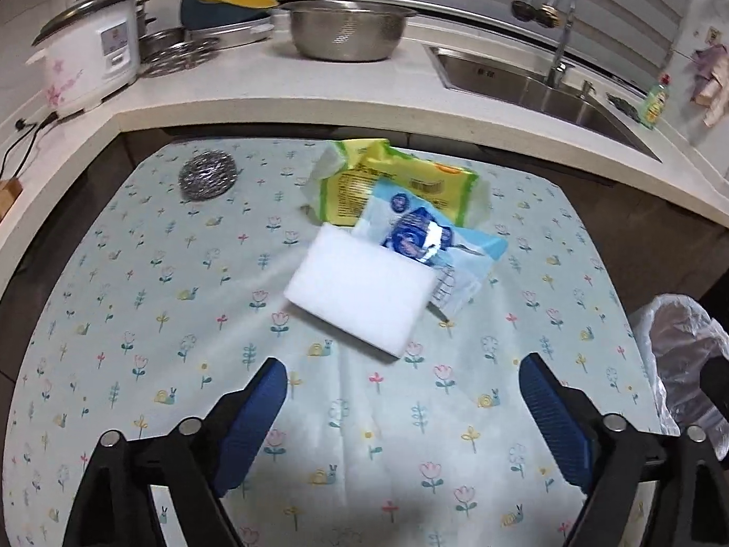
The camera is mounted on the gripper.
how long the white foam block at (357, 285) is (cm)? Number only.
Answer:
9.8
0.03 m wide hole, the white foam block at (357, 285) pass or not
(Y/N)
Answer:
N
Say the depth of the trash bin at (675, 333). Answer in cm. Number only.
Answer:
37.0
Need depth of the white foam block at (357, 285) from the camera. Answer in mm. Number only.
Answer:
235
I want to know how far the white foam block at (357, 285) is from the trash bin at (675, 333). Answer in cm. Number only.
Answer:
49.9
